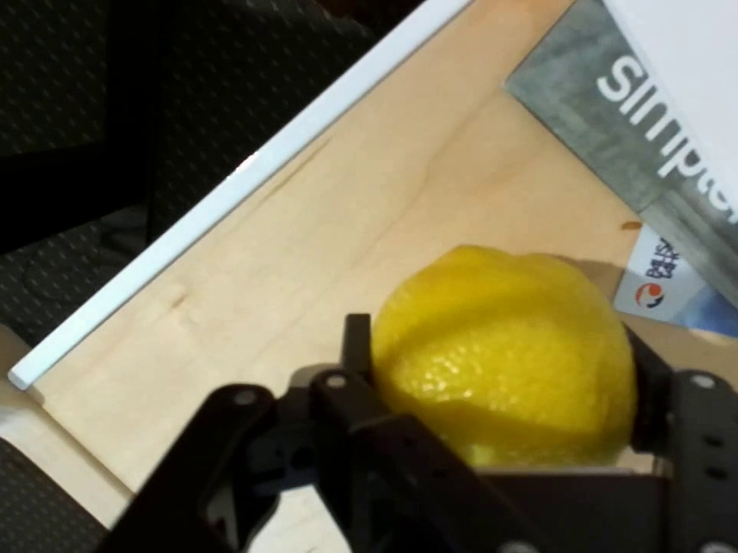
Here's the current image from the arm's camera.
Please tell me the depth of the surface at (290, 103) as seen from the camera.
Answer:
0.864 m
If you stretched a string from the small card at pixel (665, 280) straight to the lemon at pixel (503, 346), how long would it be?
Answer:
0.089 m
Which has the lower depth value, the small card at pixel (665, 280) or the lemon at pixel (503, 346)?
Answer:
the lemon
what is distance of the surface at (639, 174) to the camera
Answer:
0.169 m
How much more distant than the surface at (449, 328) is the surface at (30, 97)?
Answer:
0.701 m
